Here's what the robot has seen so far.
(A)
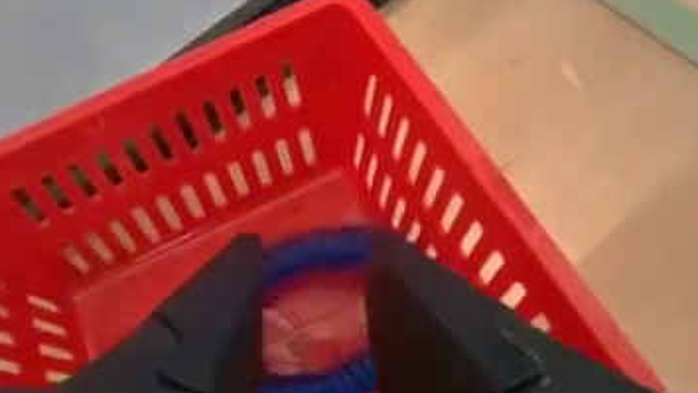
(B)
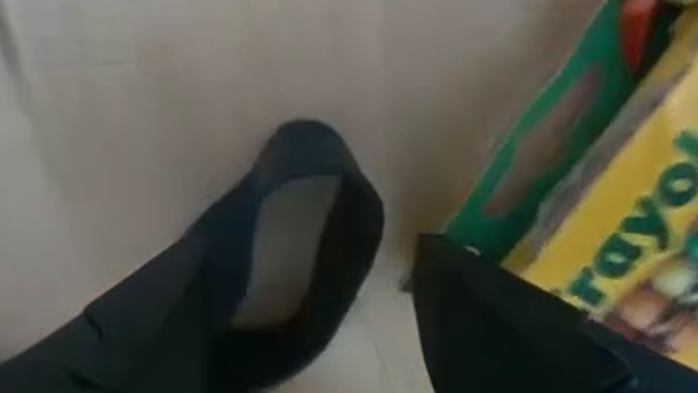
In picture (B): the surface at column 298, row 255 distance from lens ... 12 centimetres
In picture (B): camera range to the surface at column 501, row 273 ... 9 centimetres
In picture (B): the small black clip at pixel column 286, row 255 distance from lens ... 12 centimetres
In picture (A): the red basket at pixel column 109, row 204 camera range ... 15 centimetres
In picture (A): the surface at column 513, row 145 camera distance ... 19 centimetres
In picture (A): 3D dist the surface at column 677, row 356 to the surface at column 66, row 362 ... 15 centimetres
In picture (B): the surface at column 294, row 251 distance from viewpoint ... 12 centimetres
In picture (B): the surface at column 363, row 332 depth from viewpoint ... 13 centimetres
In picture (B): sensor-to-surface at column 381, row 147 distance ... 12 centimetres
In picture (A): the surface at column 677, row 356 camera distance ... 16 centimetres
